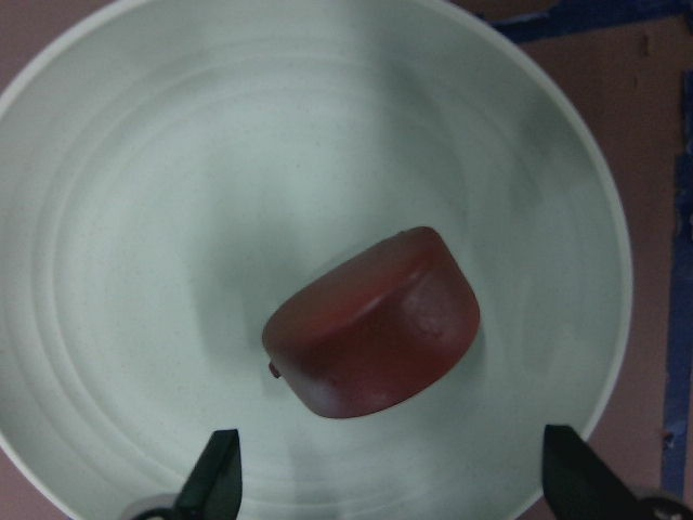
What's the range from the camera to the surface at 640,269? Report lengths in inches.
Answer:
Somewhere near 6.8in.
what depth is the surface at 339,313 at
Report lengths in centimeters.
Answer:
I'd say 13.1cm.
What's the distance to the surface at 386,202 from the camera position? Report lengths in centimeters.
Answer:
The camera is 15.9cm from the surface at 386,202.
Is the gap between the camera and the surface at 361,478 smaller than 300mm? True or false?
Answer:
true
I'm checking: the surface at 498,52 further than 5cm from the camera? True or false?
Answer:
true
